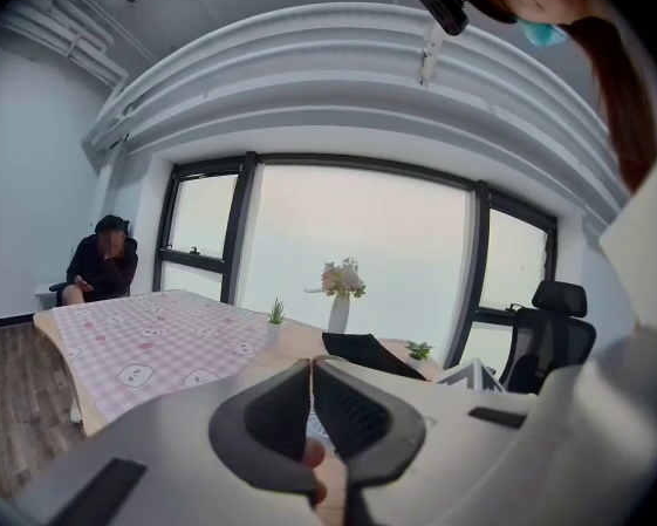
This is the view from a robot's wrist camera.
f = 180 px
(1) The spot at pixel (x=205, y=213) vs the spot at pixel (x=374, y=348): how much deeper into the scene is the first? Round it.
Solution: 0.7m
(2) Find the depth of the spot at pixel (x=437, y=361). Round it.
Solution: 1.1m
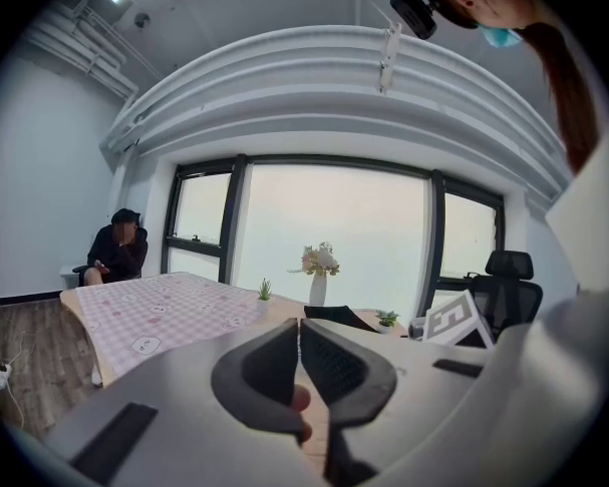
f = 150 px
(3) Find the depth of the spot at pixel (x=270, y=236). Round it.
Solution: 1.2m
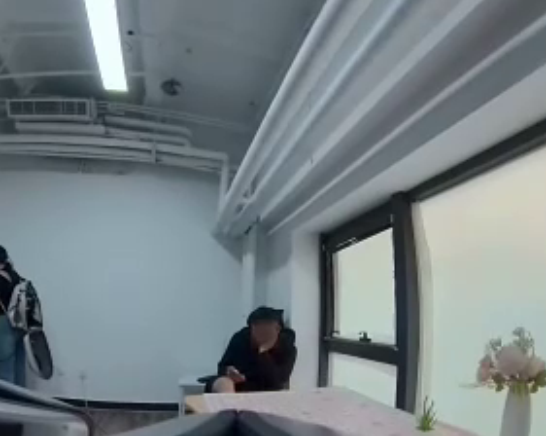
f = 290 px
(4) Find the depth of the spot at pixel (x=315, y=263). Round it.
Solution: 2.5m
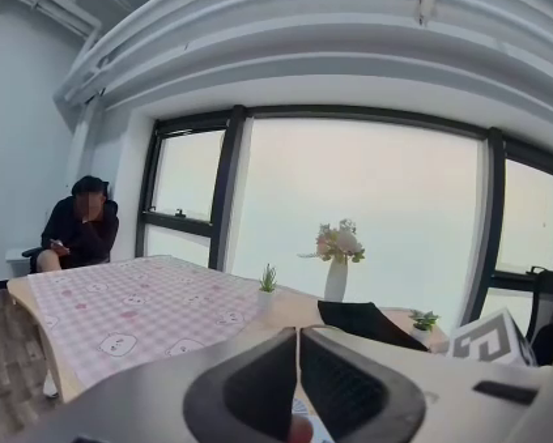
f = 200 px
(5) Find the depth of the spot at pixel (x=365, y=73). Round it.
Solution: 0.8m
